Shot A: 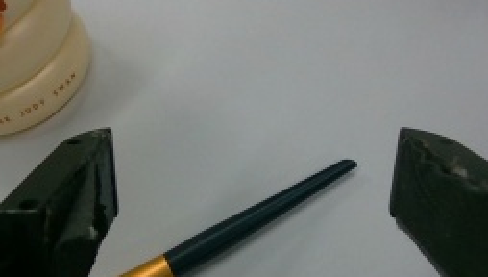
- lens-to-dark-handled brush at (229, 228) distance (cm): 19.4
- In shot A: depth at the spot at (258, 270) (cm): 19.4
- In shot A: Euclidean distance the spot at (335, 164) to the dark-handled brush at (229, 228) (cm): 6.3
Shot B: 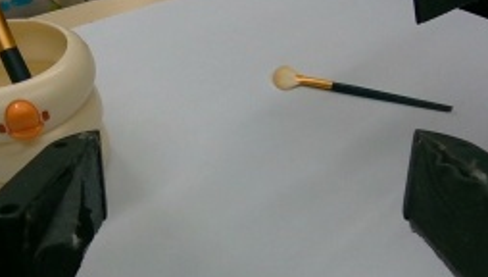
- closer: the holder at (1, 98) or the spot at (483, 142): holder at (1, 98)
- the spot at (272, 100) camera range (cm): 38.2
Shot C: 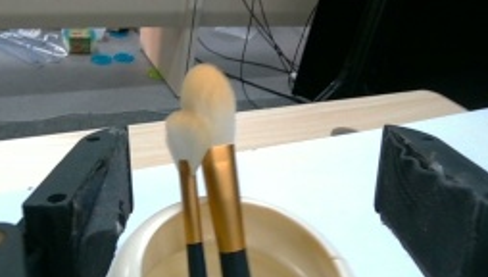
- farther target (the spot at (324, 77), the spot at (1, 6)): spot at (324, 77)
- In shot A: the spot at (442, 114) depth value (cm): 23.6
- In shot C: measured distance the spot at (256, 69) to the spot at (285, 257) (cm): 197.6
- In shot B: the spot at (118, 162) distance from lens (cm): 31.2
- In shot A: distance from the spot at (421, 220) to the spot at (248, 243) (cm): 12.0
